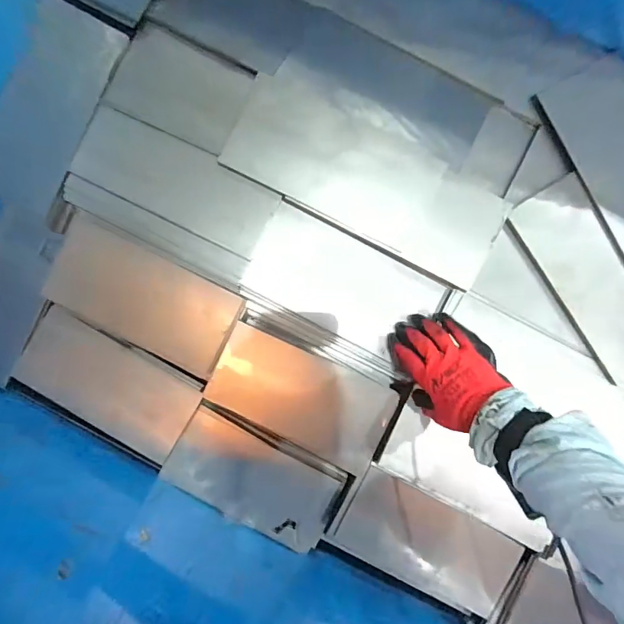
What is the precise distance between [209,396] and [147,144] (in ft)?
1.145

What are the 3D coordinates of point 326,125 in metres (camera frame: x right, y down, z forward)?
(0.018, -0.231, 0.532)

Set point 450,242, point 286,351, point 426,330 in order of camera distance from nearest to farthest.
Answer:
point 426,330 → point 450,242 → point 286,351

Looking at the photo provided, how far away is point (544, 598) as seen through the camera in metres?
0.621

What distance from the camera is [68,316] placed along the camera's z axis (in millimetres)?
643

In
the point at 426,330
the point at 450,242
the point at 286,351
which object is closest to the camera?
the point at 426,330

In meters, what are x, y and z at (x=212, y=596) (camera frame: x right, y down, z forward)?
(-0.145, 0.415, 0.629)

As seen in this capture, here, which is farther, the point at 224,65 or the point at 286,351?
the point at 286,351

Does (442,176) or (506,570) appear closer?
(442,176)

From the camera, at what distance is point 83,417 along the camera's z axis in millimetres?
660

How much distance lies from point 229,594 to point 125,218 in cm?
55.9

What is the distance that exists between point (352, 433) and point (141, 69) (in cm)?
55.8

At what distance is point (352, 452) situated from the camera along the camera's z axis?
24.92 inches

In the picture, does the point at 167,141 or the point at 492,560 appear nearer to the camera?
the point at 167,141

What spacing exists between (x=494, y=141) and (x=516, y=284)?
187 millimetres

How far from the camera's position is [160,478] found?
2.157 feet

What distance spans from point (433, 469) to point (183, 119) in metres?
0.567

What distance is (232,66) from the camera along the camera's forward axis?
0.527 metres

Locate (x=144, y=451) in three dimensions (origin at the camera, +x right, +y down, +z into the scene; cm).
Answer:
(-25.6, 21.3, 65.6)

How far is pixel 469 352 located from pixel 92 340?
0.541 meters

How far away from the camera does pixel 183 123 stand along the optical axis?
21.29 inches

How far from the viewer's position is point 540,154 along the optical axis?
21.90 inches

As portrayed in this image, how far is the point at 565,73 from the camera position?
568mm
